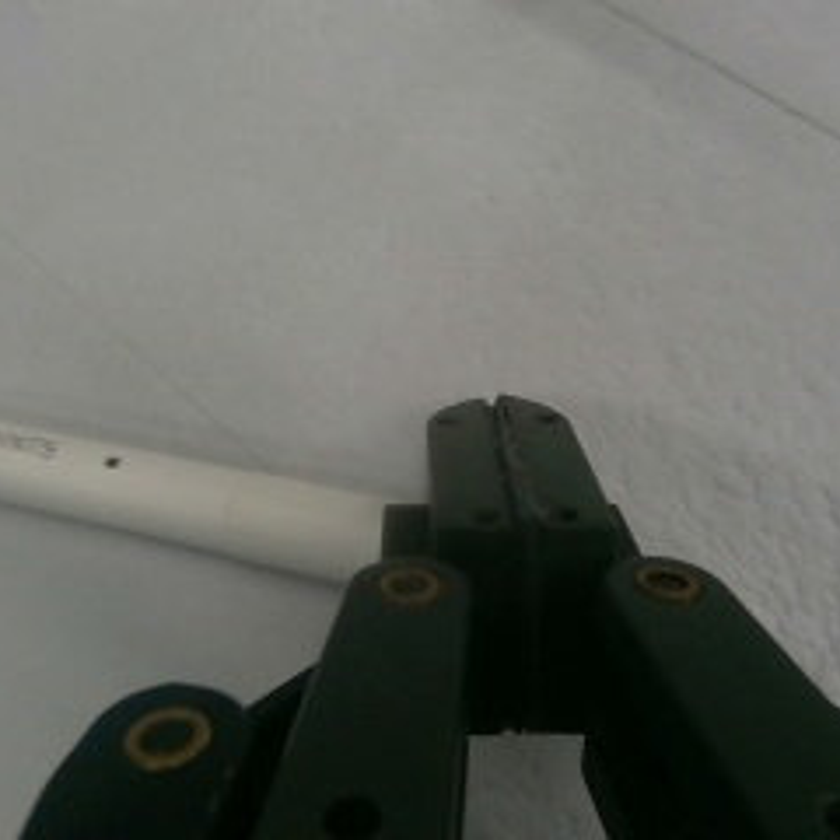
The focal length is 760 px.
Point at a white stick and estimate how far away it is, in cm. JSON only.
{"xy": [295, 526], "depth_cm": 10.9}
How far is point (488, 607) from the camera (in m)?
0.074
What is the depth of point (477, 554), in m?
0.074
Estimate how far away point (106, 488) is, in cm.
12.1
